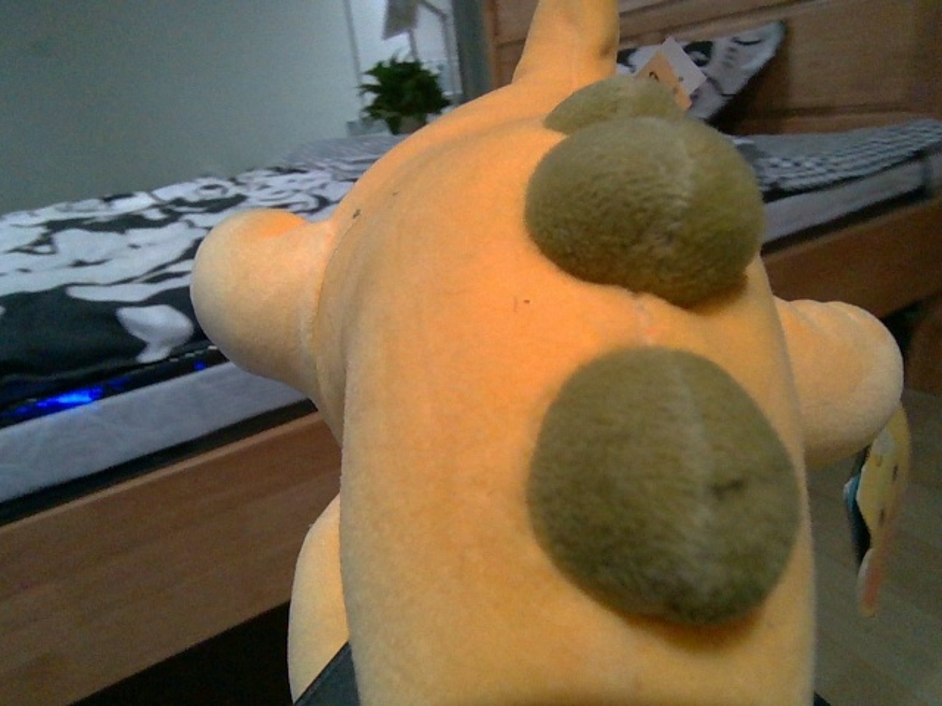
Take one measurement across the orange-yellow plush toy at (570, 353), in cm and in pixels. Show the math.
Actual span ≈ 15.8 cm
Edge pixels: (227, 353), (897, 353)
Span in the image = 897 - 227 = 670 px
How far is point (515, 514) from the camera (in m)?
0.05
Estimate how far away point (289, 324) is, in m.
0.13
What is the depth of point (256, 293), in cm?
13.2
